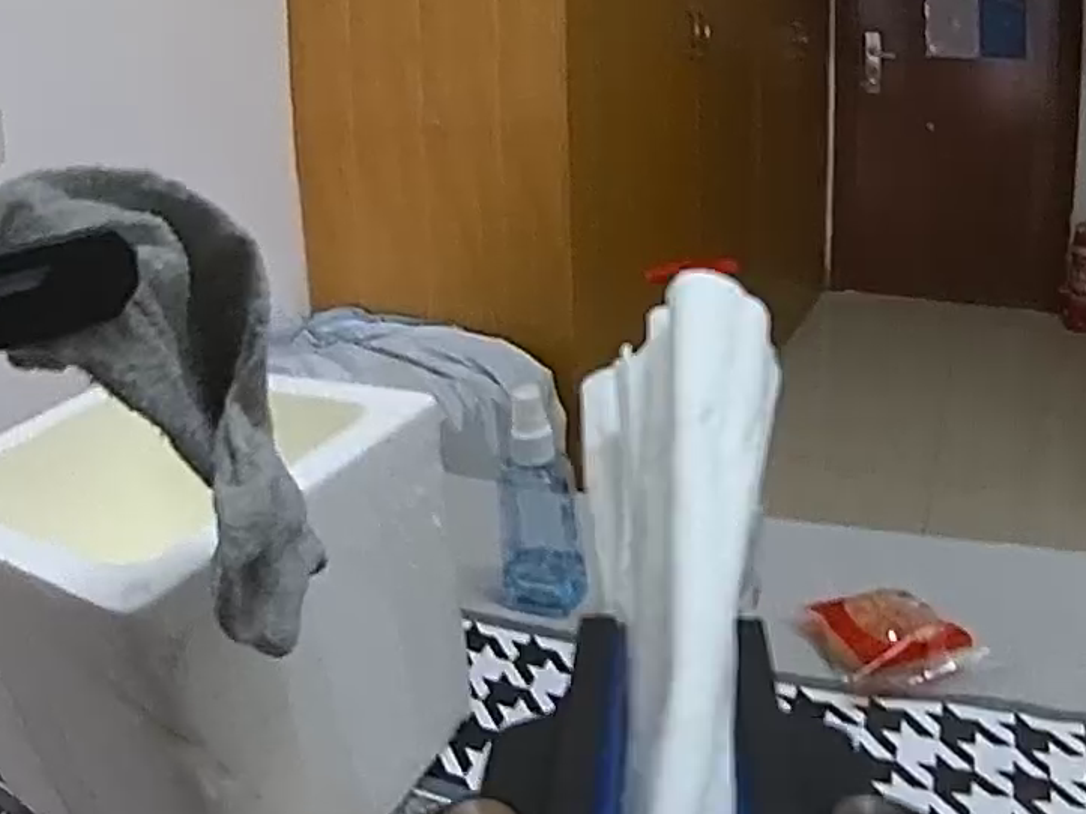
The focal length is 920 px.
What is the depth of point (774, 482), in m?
2.31
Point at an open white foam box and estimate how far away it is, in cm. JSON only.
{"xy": [158, 572], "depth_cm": 23.4}
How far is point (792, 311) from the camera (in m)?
3.35
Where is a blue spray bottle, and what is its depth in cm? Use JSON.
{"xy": [541, 527], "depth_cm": 48.9}
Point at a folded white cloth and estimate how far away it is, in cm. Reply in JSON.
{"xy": [691, 633], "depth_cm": 10.4}
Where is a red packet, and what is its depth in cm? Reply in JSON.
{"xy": [886, 633], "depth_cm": 43.4}
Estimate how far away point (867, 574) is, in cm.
52.6
